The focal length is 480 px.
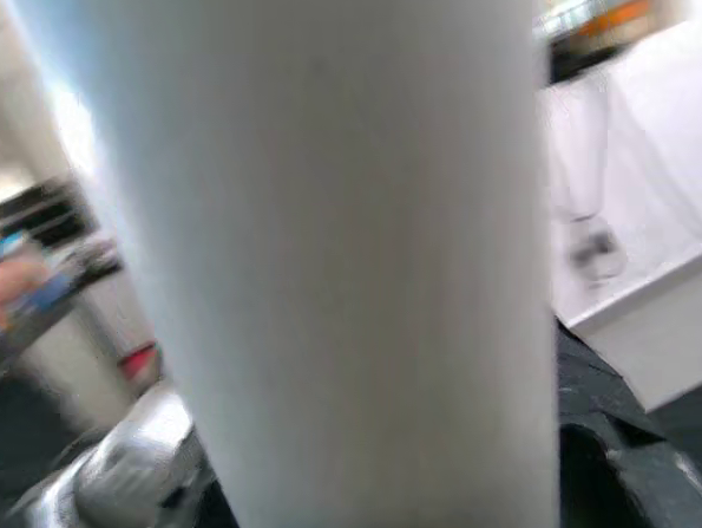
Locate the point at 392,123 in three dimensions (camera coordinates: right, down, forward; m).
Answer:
(0.004, -0.012, 0.041)

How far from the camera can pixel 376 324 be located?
47mm

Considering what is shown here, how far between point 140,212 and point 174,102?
0.47 inches

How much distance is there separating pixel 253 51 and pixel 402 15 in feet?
0.041

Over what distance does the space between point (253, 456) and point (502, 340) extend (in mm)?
32

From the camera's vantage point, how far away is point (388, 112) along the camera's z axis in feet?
0.134

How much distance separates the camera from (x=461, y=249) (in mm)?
47

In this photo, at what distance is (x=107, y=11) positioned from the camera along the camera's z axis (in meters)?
0.037

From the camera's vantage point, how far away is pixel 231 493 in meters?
0.062

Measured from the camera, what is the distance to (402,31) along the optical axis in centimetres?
3.9

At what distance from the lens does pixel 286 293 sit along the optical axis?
1.80 inches

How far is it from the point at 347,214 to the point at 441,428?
1.06 inches

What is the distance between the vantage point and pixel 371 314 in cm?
4.7

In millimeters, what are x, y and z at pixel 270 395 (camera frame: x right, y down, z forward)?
(-9, 14, 51)

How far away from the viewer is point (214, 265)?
46 mm

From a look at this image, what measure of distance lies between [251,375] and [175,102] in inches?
1.10

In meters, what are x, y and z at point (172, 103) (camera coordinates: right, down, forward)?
(-0.015, -0.013, 0.039)
